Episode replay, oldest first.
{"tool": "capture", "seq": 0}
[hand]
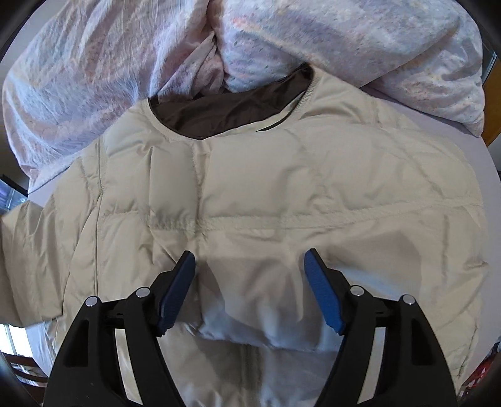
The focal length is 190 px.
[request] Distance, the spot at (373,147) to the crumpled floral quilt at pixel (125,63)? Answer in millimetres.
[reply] Roughly 295mm in a straight line.
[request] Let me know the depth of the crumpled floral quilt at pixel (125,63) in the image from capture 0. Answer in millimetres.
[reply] It's about 155mm away.
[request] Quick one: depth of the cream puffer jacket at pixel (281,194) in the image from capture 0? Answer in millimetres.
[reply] Roughly 137mm.
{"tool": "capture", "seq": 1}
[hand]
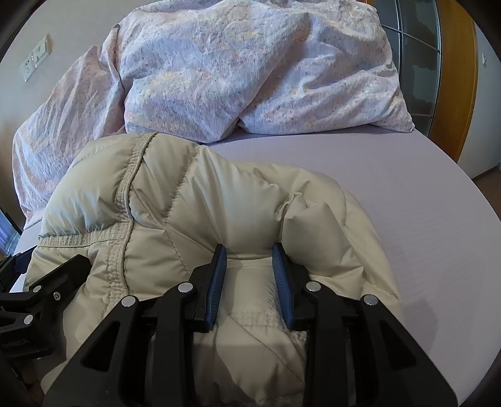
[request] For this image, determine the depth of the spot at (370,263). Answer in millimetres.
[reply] Around 97mm.
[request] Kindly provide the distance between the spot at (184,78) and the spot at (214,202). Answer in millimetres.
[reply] Just about 260mm.
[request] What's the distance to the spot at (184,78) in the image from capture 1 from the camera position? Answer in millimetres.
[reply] Approximately 255mm.
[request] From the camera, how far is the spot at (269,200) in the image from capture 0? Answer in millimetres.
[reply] Looks like 136mm.
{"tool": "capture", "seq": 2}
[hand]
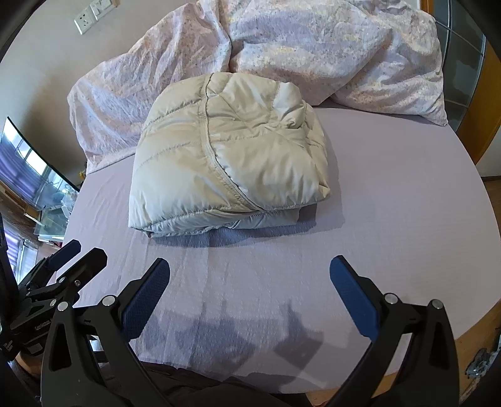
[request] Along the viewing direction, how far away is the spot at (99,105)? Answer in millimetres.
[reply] 369mm from the camera.
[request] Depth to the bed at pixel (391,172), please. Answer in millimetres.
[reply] That's 286mm.
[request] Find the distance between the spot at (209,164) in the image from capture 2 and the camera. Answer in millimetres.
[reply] It's about 222mm away.
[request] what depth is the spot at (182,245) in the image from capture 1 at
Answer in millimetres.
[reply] The spot at (182,245) in the image from capture 1 sits about 112mm away.
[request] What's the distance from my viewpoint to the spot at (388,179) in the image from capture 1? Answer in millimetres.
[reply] I'd estimate 208mm.
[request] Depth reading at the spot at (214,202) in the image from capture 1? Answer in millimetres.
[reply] Depth: 118mm.
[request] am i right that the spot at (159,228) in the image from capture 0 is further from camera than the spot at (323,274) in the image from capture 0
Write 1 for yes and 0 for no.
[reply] 1
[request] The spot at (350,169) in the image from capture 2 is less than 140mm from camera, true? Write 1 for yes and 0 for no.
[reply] 0
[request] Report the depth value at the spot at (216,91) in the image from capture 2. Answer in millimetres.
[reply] 274mm, roughly.
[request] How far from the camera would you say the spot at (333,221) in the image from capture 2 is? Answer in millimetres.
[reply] 270mm, roughly.
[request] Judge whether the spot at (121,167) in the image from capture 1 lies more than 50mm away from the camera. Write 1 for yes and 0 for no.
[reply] 1
